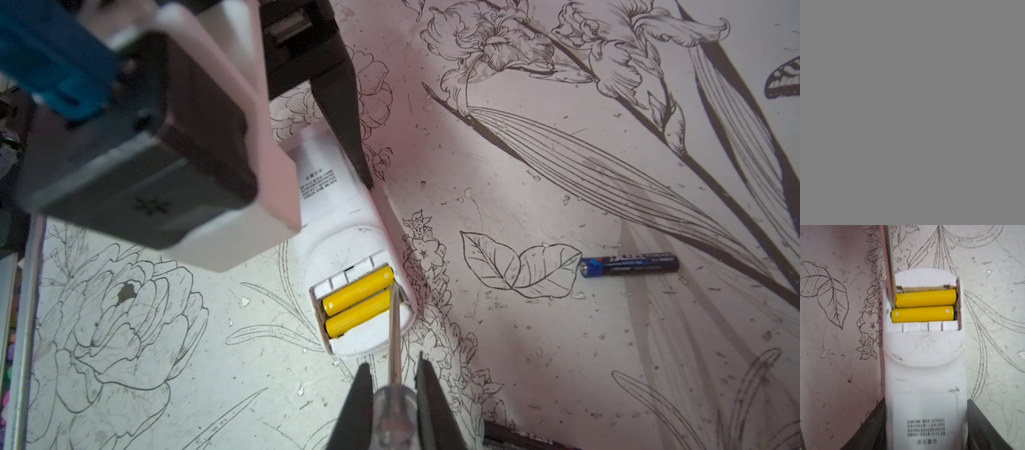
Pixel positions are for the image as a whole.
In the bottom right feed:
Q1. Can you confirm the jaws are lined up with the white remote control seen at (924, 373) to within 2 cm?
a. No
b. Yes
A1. a. No

